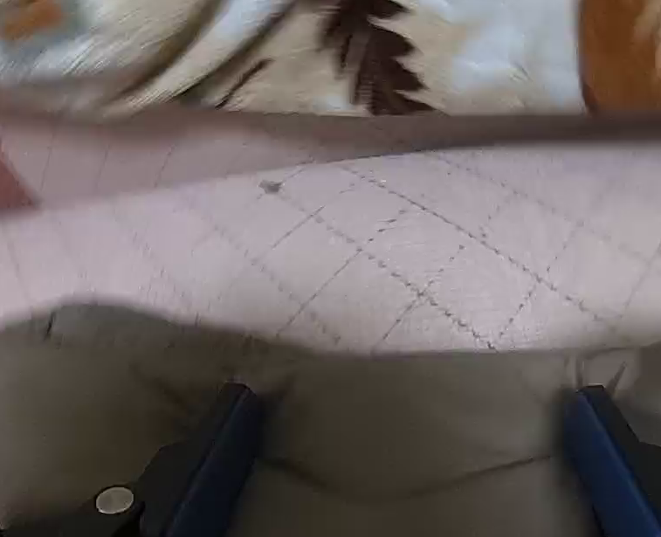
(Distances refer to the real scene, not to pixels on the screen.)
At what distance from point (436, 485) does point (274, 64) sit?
18.6 cm

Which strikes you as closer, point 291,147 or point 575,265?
point 575,265

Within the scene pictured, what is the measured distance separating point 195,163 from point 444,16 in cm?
15.2

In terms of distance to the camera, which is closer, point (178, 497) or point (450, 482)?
point (178, 497)

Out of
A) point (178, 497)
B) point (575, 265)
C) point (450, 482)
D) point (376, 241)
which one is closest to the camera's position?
point (178, 497)

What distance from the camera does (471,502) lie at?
0.107 metres

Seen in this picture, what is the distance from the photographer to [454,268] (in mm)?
204

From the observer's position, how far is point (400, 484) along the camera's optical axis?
4.45 inches

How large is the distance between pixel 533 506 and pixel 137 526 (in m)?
0.080

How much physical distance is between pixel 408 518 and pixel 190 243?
172 millimetres

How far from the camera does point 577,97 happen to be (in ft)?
0.673

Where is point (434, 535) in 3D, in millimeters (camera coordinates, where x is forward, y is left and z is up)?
(102, -20, -57)

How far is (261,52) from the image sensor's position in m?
0.220

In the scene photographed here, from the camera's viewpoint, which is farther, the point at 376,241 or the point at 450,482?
the point at 376,241

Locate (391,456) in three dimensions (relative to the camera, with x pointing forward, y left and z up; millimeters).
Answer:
(118, -13, -43)

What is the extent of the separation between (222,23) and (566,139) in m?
0.166

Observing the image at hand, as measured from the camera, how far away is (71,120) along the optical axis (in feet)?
0.893

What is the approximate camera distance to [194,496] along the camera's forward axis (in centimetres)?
8.5

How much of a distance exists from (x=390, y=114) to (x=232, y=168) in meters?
0.091

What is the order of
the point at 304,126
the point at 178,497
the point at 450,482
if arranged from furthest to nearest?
the point at 304,126 > the point at 450,482 > the point at 178,497

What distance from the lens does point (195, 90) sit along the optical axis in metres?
0.240

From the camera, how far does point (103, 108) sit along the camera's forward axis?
25.2 cm

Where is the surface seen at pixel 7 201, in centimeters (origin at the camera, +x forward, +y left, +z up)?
(31.6, 22.2, 4.3)
